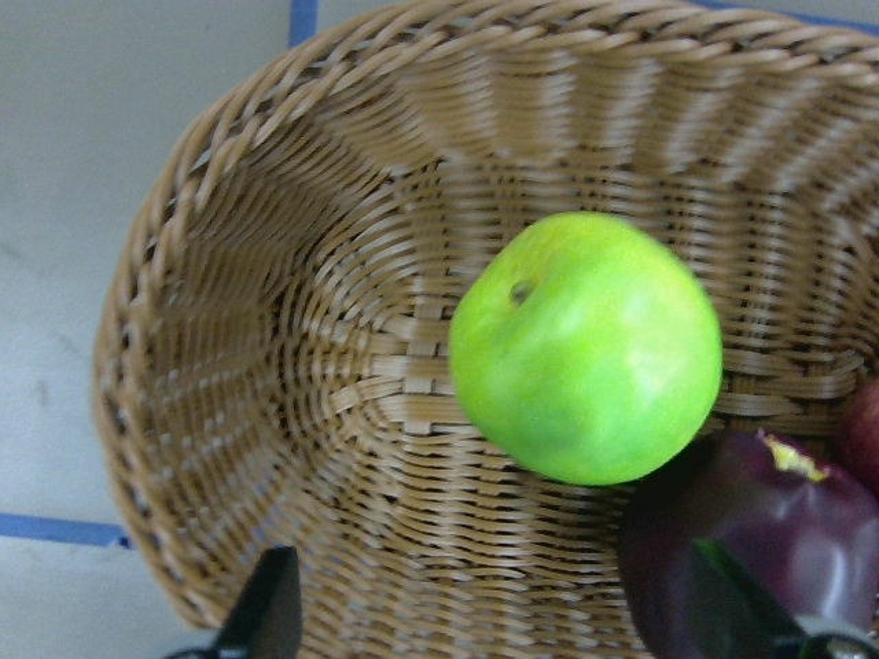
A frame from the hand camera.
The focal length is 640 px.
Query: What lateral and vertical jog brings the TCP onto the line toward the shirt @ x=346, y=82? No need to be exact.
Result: The camera can't see the shirt from here.
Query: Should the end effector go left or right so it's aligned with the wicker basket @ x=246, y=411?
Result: I'm going with left.
